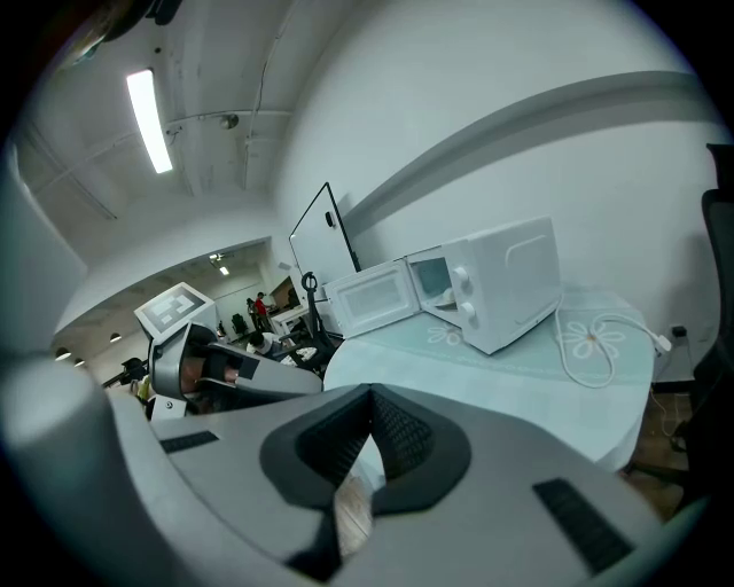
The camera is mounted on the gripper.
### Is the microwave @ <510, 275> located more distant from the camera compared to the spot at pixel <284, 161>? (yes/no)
no

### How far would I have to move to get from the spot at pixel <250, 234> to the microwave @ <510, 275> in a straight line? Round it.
3.3 meters

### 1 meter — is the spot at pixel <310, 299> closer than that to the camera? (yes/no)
no

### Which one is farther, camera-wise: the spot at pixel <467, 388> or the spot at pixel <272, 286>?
the spot at pixel <272, 286>

